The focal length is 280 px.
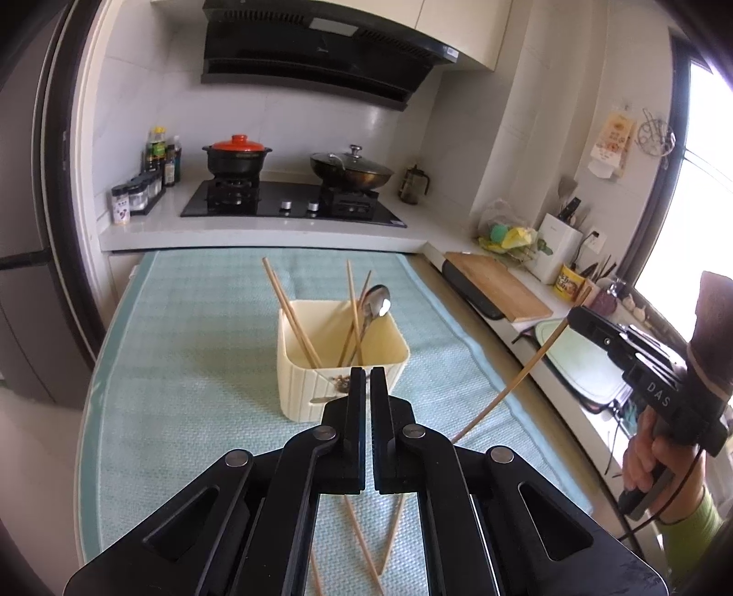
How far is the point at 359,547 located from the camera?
0.247 m

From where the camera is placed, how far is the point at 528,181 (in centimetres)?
92.8

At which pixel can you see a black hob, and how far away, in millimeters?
(293, 206), 886 millimeters

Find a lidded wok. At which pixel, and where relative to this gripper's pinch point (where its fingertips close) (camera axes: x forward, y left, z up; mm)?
[351,169], offset (736, 41, 481)

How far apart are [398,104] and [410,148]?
0.910 feet

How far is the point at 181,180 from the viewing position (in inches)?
37.28

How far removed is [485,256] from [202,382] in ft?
2.948

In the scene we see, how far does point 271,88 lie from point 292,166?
39.0cm

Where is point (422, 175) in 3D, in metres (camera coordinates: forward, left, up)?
(1.226, -0.277, 0.606)

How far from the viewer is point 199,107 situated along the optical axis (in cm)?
81.4

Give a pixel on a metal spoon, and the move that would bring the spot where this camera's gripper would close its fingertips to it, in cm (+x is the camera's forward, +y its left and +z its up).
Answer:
(380, 300), offset (30.8, -2.5, 3.9)

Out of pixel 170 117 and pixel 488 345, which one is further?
pixel 170 117

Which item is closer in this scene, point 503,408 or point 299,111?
point 503,408

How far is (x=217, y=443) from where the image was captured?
12.39 inches

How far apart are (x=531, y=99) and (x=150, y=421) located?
4.809 feet

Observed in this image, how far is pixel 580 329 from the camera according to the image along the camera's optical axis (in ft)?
0.554

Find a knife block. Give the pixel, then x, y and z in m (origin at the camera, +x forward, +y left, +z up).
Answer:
(558,242), at (0.857, -0.724, 0.228)

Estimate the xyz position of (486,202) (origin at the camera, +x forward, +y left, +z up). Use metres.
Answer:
(1.018, -0.495, 0.408)

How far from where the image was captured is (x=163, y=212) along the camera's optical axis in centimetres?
67.7

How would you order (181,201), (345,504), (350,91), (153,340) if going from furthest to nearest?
1. (350,91)
2. (181,201)
3. (153,340)
4. (345,504)

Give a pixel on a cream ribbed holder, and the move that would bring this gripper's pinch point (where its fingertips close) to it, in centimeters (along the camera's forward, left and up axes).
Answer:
(302, 388), offset (19.7, 7.5, -6.7)

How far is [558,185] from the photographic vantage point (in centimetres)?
86.0

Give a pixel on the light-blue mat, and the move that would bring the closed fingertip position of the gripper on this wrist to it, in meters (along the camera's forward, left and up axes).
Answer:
[183, 358], offset (0.273, 0.306, -0.057)
